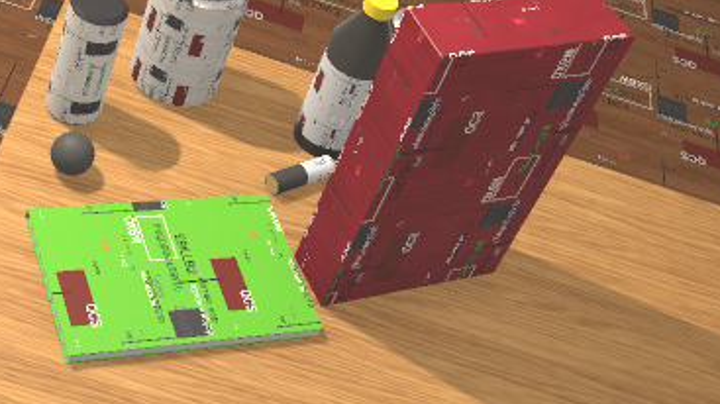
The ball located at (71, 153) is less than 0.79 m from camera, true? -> no
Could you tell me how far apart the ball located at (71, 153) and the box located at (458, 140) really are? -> 0.34 m
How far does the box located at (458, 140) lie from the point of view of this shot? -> 1.17 m
